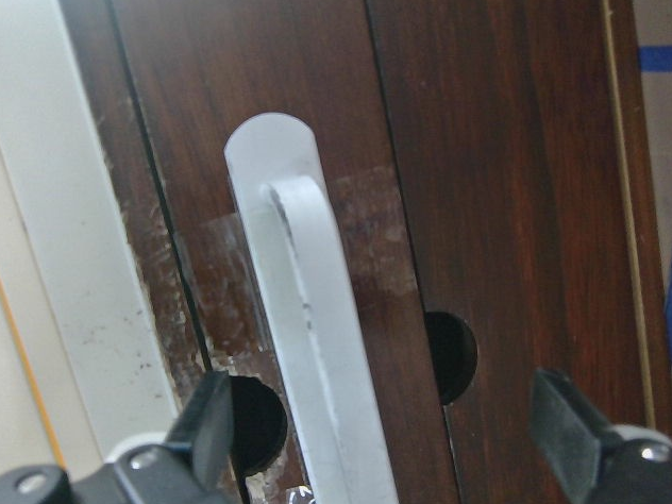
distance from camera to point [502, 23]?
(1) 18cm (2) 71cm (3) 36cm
(1) 18cm
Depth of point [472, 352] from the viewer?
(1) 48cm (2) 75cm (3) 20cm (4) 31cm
(3) 20cm
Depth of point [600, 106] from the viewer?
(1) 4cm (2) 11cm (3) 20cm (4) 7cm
(3) 20cm
